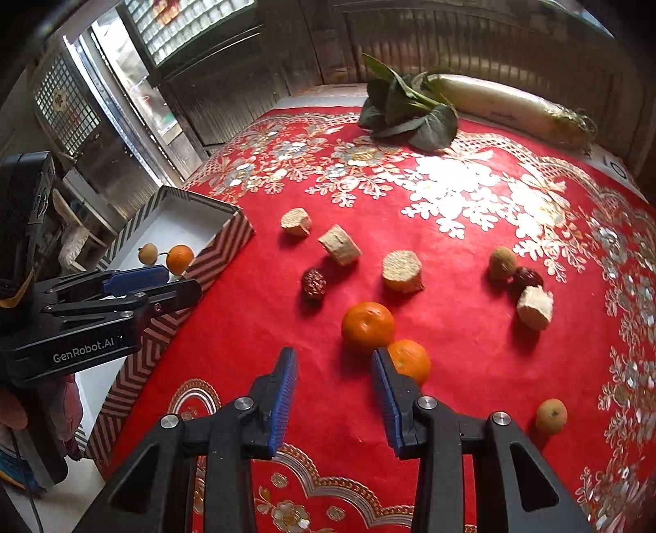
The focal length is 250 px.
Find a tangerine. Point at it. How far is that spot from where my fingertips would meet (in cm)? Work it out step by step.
Where the fingertips would meet: pixel (332, 361), depth ≈ 12.9 cm
Tangerine: pixel (367, 324), depth ≈ 14.7 cm
Ahead = object depth - fingertip depth = 14.7 - 12.9 = 1.8 cm
Right of the fingertips ≈ 2.1 cm
Down from the fingertips ≈ -1.7 cm
Distance = sqrt(ahead^2 + right^2 + down^2) = sqrt(1.8^2 + 2.1^2 + (-1.7)^2) = 3.2 cm
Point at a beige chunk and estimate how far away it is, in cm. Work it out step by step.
Location: (335, 239)
Opposite edges: (327, 231), (352, 261)
Size in pixels = sqrt((352 - 327)^2 + (261 - 231)^2) = 39 px
Real size ≈ 2.9 cm
Distance = focal length * real size / size in pixels = 250 * 2.9 / 39 = 18.6 cm
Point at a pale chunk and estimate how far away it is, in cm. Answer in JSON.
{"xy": [297, 222], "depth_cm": 21.6}
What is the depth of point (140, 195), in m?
1.554
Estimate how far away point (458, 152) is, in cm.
24.1
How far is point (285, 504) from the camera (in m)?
0.124
